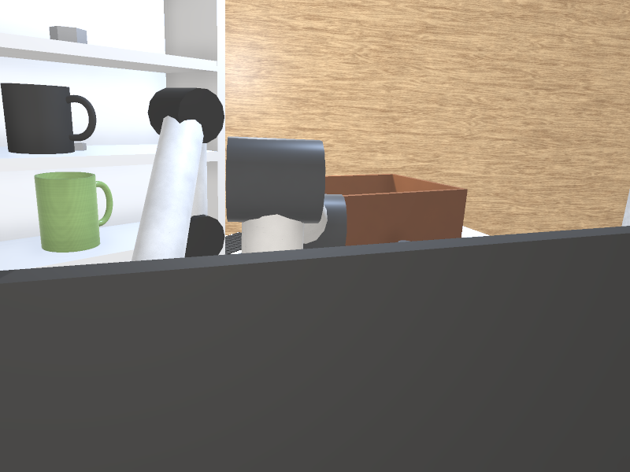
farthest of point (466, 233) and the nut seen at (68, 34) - Point (466, 233).
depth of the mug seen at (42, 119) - 62.4 centimetres.
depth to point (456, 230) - 107.9 centimetres.
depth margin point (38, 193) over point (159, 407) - 40.6 centimetres.
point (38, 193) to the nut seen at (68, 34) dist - 22.3 centimetres.
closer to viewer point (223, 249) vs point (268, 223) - Point (268, 223).
